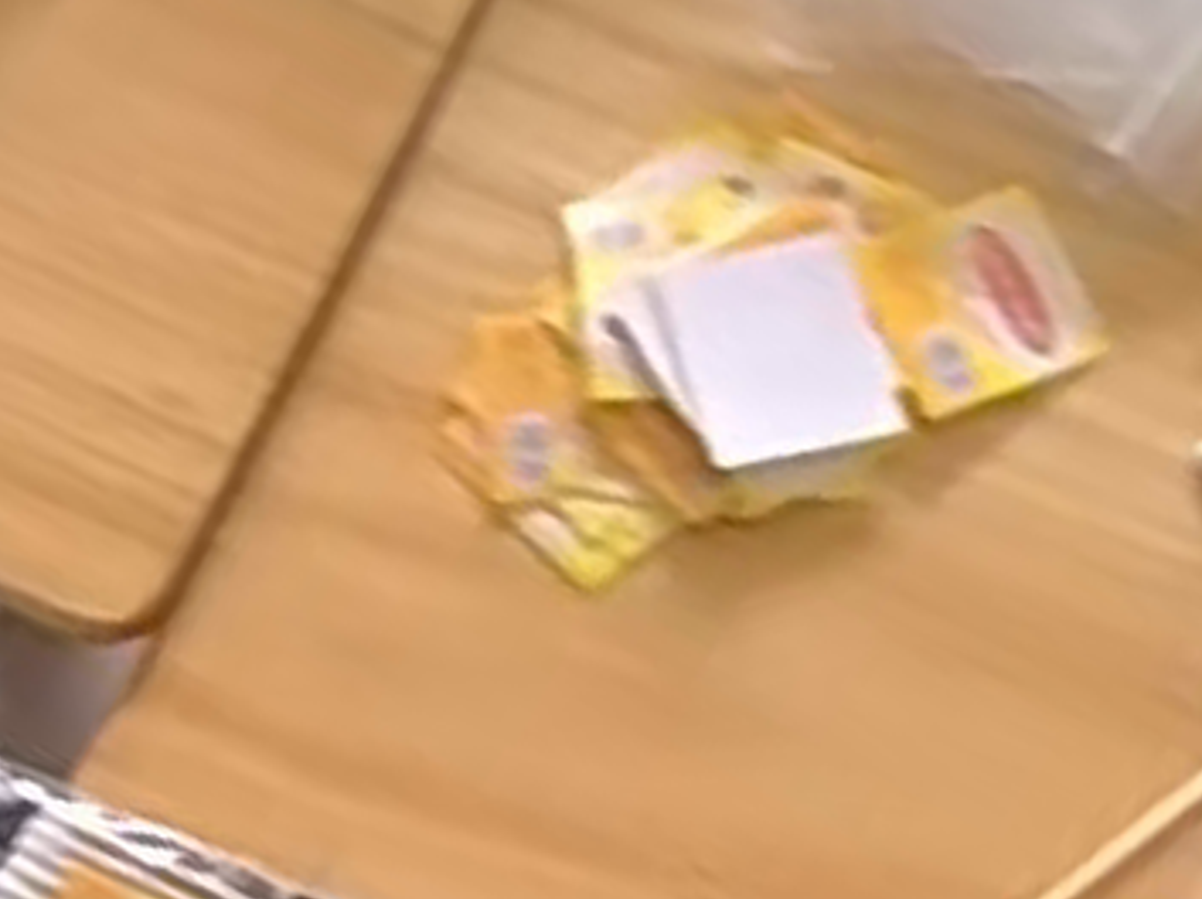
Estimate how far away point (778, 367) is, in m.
0.49
